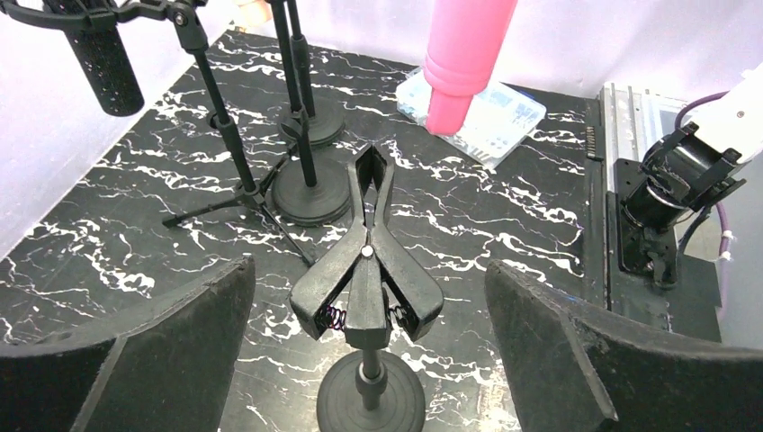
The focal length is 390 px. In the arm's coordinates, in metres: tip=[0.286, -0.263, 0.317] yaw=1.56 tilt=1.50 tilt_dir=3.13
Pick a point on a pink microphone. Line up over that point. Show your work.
Pink microphone: pixel (470, 65)
Spot straight below the gripper: (368, 266)
Offset right in the image ≈ 0.043 m
Offset up in the image ≈ 0.080 m
Image right, in the arm's axes = (cos(yaw), sin(yaw)) = (cos(1.56), sin(1.56)) = (0.011, 1.000)
Image up, in the arm's axes = (-sin(yaw), cos(yaw)) = (-1.000, 0.011)
Move = offset right × image right + offset up × image up = 0.043 × (0.011, 1.000) + 0.080 × (-1.000, 0.011) = (-0.080, 0.044) m
New position = tip + move = (0.286, -0.263) + (-0.080, 0.044) = (0.206, -0.219) m
Distance to move = √((-0.080)² + 0.044²) = 0.091 m
Lined up already (within 0.02 m)? 0.091 ≥ 0.02, so no
